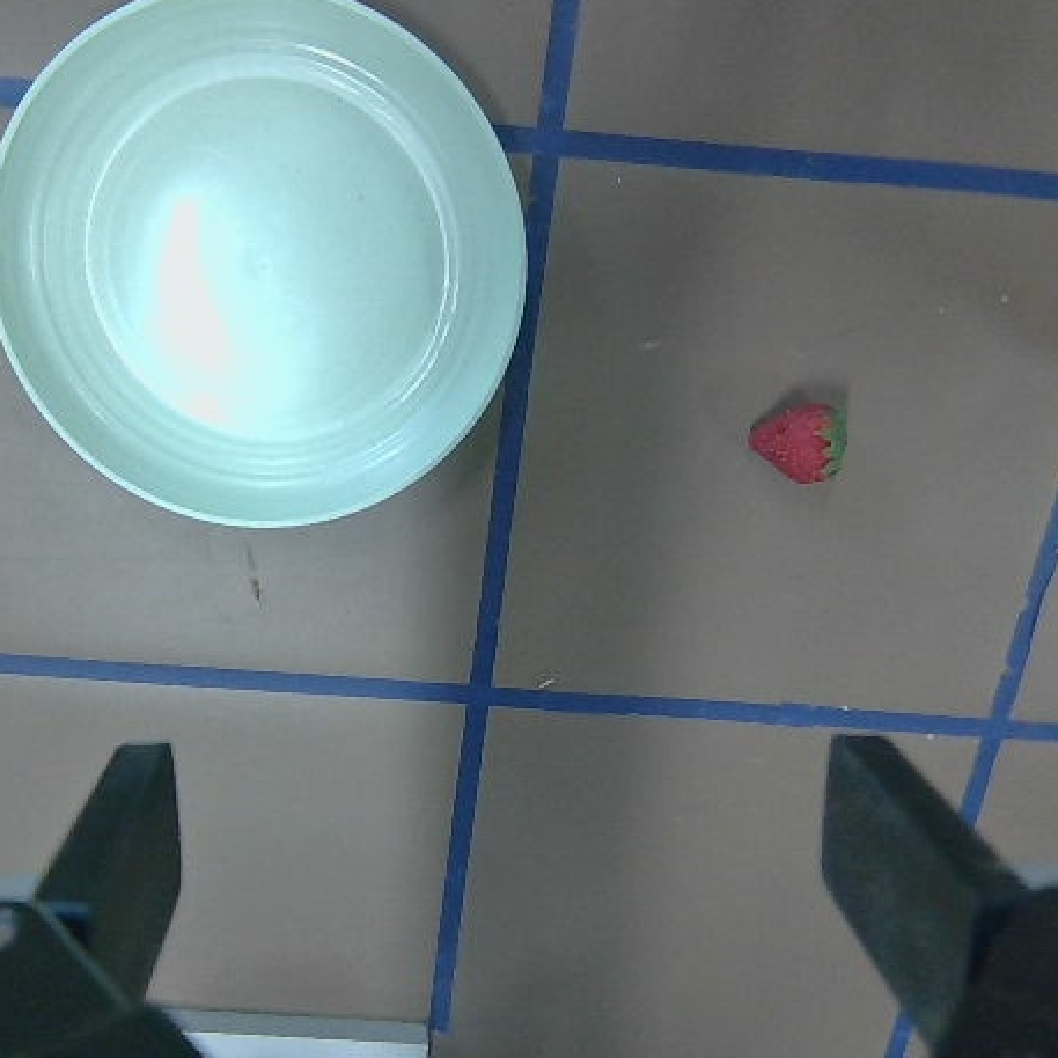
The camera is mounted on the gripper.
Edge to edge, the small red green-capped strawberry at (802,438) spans 1.5 inches.
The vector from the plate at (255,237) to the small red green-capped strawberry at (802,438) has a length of 8.9 inches.
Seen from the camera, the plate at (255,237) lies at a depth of 16.2 inches.
